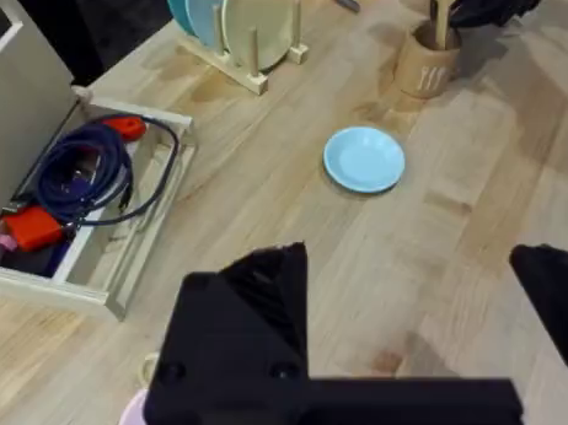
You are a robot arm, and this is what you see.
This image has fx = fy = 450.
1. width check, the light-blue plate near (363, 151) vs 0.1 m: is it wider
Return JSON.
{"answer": false}
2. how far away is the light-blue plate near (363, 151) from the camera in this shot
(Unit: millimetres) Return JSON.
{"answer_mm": 448}
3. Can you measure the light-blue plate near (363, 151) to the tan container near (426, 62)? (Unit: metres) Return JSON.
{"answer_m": 0.117}
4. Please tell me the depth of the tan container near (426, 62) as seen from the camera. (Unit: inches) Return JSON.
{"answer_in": 18.2}
